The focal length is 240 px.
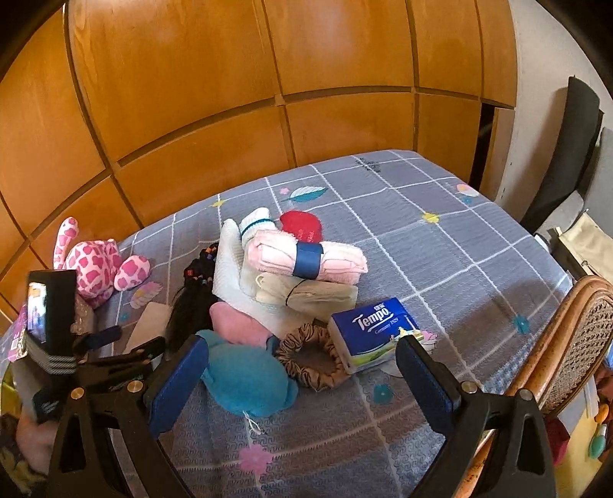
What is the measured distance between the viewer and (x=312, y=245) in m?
0.256

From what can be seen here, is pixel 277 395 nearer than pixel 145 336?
Yes

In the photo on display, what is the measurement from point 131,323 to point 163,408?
0.957ft

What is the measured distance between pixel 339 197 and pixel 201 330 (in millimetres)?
311

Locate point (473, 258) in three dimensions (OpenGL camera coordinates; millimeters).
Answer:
(237, 13, -263)

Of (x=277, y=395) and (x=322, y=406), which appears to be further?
(x=322, y=406)

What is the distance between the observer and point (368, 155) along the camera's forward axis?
0.504 m

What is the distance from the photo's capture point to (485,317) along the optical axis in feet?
0.669

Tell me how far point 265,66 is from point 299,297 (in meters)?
0.452

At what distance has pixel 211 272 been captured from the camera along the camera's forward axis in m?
0.286

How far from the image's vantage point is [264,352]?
179 mm

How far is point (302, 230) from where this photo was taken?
0.964ft

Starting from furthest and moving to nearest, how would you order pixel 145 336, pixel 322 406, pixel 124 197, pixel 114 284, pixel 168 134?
1. pixel 124 197
2. pixel 168 134
3. pixel 114 284
4. pixel 145 336
5. pixel 322 406

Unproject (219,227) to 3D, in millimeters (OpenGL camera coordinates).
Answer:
(-142, 69, -387)

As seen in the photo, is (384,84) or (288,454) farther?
(384,84)

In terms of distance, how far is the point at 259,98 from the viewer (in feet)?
1.279

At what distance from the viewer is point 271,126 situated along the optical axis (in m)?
0.442

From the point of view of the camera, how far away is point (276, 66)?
34.9cm

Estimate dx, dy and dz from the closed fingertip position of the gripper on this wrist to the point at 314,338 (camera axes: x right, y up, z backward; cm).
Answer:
(1.1, -2.9, -8.4)

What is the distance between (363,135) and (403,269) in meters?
0.421

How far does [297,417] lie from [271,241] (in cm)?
17.3

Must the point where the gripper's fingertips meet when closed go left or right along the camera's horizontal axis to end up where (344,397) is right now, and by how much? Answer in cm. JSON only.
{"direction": "right", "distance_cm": 3.7}

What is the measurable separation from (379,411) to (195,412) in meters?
0.174

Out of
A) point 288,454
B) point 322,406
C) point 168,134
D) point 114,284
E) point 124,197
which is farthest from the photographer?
point 124,197

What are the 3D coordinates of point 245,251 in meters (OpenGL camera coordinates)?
(-0.068, 0.019, -0.280)

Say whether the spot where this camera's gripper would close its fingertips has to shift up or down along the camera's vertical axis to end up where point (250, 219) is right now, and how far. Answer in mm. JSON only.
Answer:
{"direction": "up", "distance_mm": 101}

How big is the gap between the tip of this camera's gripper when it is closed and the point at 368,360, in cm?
7.7
